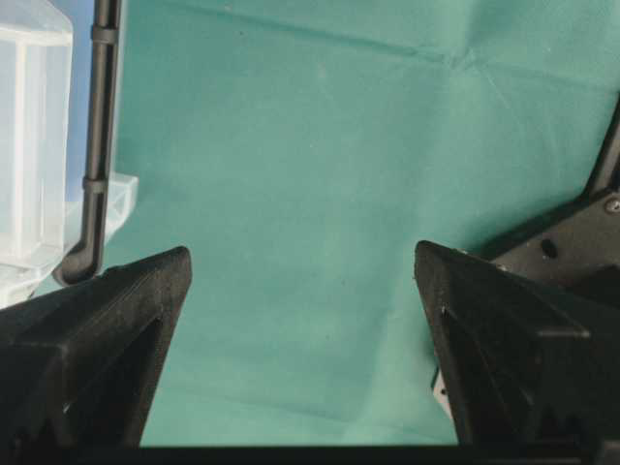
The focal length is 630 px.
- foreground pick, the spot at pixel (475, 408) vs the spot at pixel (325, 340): the spot at pixel (475, 408)
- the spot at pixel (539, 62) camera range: 0.320 metres
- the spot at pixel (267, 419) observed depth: 0.424 metres
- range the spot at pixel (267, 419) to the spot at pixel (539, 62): 0.276 metres
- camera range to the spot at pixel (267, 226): 0.366 metres
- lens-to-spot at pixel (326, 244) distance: 0.369 metres
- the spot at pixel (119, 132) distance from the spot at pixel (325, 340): 0.175 metres
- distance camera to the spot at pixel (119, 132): 0.349 metres
